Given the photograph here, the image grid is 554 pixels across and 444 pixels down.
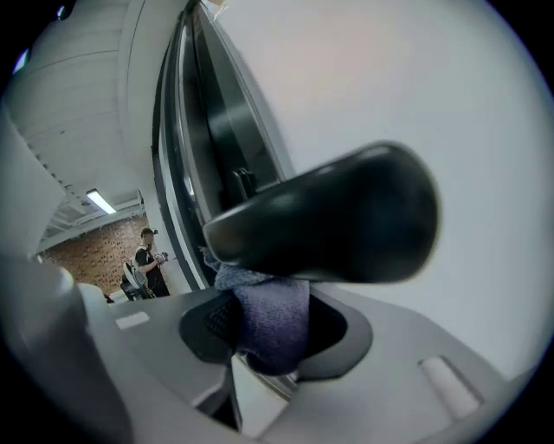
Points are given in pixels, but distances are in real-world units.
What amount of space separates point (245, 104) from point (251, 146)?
4.2cm

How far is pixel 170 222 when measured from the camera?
1.322m

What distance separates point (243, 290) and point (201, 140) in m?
0.161

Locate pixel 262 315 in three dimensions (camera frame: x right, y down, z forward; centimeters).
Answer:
(-1.0, 6.3, 7.4)

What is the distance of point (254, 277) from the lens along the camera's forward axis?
7.5cm

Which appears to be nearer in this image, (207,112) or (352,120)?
(352,120)

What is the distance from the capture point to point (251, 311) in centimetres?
7.5

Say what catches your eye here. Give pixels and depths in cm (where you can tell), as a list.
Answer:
- person (149, 259)
- cloth (271, 322): 7.3 cm
- handle (333, 221)

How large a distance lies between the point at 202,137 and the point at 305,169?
0.127m

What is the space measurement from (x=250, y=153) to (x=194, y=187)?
0.070m

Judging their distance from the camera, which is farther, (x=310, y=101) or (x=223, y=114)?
(x=223, y=114)

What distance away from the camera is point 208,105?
117 millimetres

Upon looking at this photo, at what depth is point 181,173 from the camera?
0.465ft

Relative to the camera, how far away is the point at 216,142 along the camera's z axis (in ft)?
0.400

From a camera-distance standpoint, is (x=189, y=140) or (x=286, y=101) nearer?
(x=286, y=101)

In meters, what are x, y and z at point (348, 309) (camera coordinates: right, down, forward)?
(0.042, 0.053, 0.062)

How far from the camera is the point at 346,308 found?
6.3 centimetres

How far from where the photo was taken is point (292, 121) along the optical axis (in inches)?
3.37
